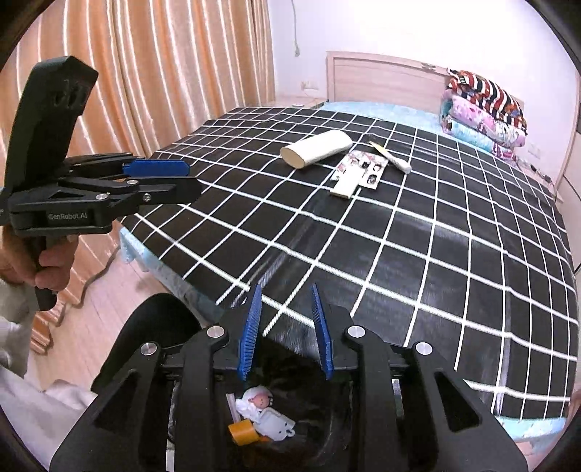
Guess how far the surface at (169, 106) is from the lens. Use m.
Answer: Close to 1.020 metres.
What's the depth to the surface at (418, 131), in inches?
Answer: Approximately 13.7 inches.
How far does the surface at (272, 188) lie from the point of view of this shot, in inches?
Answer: I'd estimate 10.1 inches.
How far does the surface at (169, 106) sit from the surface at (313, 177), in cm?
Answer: Roughly 129.0 centimetres.
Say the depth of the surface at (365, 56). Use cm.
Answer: Approximately 119.0 centimetres.
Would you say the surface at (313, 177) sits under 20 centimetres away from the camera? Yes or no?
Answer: no
